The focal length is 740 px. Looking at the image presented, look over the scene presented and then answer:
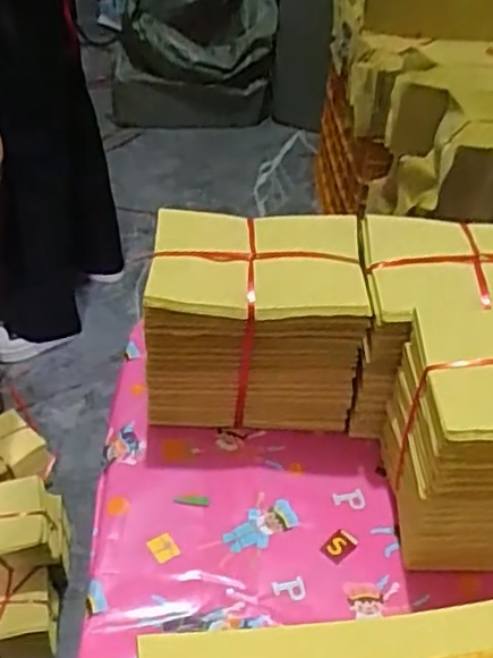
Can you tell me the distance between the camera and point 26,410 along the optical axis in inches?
63.79

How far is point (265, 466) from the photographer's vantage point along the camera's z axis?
0.57 m

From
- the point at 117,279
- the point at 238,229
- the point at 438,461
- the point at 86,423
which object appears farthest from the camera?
the point at 117,279

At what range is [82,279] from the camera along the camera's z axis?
1.91 m

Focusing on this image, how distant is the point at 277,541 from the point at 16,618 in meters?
0.77

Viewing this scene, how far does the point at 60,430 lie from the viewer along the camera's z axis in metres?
1.58

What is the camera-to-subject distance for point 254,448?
1.922ft

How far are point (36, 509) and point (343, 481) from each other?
0.72m

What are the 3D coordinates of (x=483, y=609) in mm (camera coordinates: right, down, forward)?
(133, 157, 398)

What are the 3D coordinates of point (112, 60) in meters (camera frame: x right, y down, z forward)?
(-0.416, -0.824, 2.407)

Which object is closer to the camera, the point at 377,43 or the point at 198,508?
the point at 198,508

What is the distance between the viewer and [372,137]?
5.564 ft

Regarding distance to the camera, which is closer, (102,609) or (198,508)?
(102,609)

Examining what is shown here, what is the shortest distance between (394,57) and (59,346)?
98.2 centimetres

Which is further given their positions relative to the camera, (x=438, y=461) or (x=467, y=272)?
(x=467, y=272)

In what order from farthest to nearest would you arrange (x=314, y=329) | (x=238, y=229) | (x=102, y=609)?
(x=238, y=229), (x=314, y=329), (x=102, y=609)

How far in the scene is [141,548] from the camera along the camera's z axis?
0.51 meters

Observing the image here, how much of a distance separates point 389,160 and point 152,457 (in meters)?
1.32

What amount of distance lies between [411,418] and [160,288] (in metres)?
0.19

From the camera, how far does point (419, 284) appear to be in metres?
0.56

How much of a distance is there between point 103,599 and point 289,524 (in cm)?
14.3

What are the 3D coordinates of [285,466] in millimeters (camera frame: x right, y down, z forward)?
(30, 109, 572)

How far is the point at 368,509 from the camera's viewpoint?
1.796 ft
